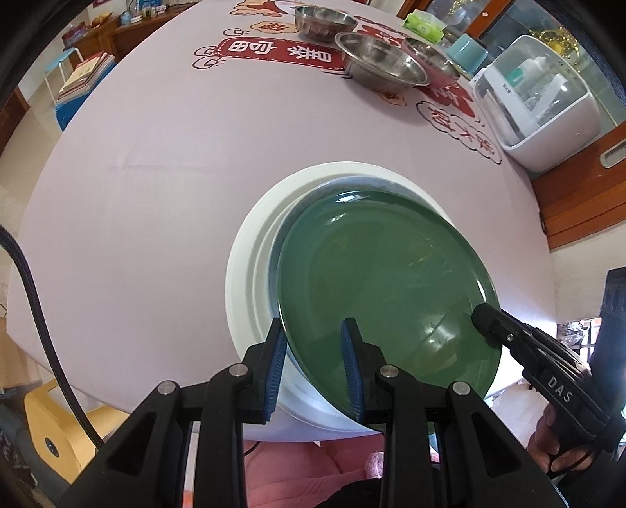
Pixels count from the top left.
distance camera the spot at [427, 186]
Approximately 0.242 m
I need to know: is the spot at [307, 139] over 0.1 m from the camera?
Yes
Estimate depth: the spot at [399, 90].
Approximately 0.255 m
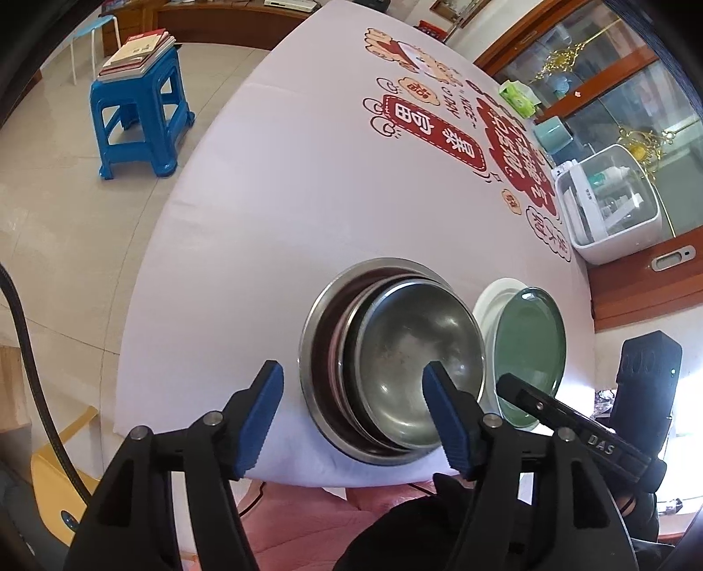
distance camera the spot at [312, 462]
Approximately 0.188 m
I need to know: is the spot at [524, 435] over 0.049 m from the camera?
Yes
Estimate depth: the spot at [357, 320].
Approximately 0.151 m
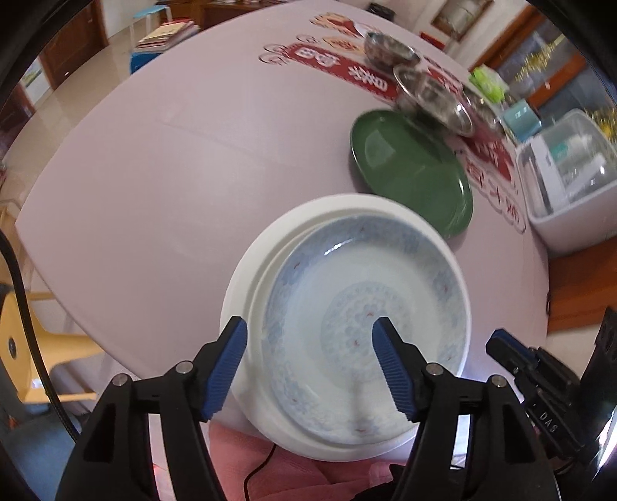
distance camera the spot at [355, 146]
Approximately 0.219 m
I need to know: is the spot at [368, 265] over 0.25 m from the camera?
No
Estimate depth: the spot at [200, 209].
Approximately 0.179 m
